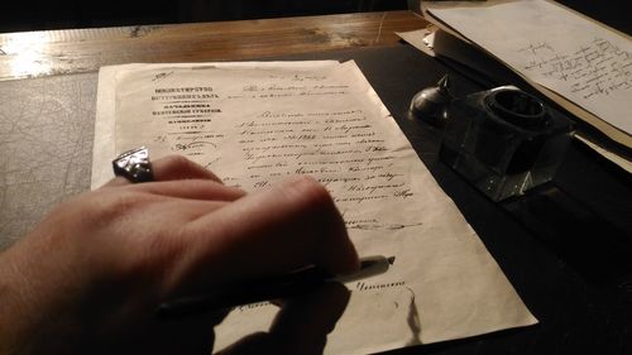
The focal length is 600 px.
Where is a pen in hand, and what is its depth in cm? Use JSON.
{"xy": [268, 288], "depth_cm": 29.0}
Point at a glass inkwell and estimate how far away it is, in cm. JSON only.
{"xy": [504, 140], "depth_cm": 42.8}
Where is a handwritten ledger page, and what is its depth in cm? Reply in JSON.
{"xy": [343, 161], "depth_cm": 47.1}
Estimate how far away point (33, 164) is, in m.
0.441
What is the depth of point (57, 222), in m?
0.308
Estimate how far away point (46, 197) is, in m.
0.410
